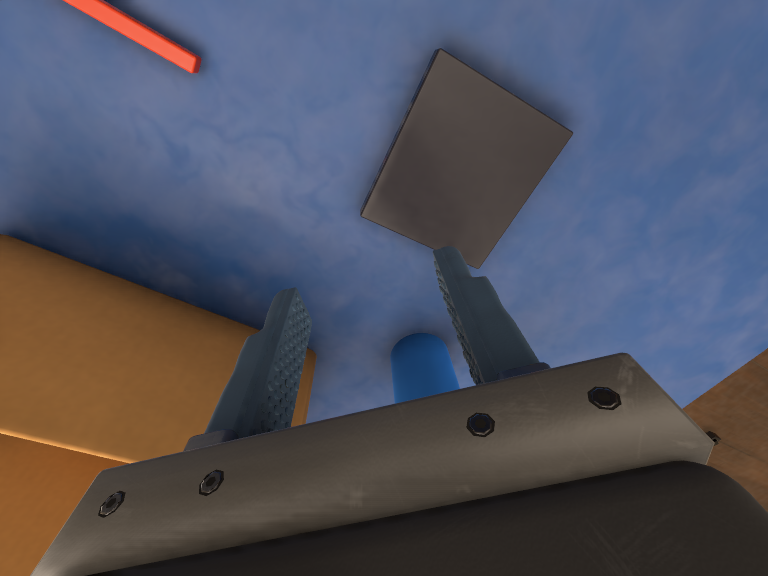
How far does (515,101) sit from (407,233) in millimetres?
134

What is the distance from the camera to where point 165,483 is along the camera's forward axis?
6.7 centimetres

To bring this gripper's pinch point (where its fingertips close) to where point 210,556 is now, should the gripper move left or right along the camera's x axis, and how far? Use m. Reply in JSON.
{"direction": "left", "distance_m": 0.020}

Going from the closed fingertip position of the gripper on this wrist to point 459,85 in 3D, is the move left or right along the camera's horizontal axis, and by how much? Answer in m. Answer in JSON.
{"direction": "right", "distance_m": 0.063}

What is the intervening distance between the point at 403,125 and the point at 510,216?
0.126 m

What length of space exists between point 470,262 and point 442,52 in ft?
0.576

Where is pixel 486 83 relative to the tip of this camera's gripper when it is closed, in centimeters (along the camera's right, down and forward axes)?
(8.4, -15.4, 10.7)

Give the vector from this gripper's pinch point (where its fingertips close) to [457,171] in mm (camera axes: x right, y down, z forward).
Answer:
(69, -98, 140)

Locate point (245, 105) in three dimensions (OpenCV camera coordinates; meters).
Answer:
(-0.110, -0.145, 0.276)

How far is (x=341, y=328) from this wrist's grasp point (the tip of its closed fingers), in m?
0.249

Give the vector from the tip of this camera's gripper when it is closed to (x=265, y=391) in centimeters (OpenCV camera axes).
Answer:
(-2.9, 3.1, -5.2)

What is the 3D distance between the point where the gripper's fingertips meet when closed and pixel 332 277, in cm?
21.2

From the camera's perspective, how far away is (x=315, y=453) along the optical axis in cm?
6.4

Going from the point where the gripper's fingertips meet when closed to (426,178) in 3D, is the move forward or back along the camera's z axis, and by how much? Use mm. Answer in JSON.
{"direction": "forward", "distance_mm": 141}

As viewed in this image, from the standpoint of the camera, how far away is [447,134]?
0.914 ft

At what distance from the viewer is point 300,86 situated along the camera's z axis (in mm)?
272

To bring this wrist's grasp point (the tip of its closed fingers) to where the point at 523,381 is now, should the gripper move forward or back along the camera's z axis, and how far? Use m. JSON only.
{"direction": "back", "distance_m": 0.090}

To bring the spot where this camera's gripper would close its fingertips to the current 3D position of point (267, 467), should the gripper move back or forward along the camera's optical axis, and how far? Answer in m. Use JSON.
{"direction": "back", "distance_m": 0.091}

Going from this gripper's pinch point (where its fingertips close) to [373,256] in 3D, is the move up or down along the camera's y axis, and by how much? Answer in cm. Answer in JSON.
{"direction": "up", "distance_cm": 3.1}

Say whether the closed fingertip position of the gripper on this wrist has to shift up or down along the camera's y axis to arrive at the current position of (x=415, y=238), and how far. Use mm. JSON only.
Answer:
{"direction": "up", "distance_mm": 46}
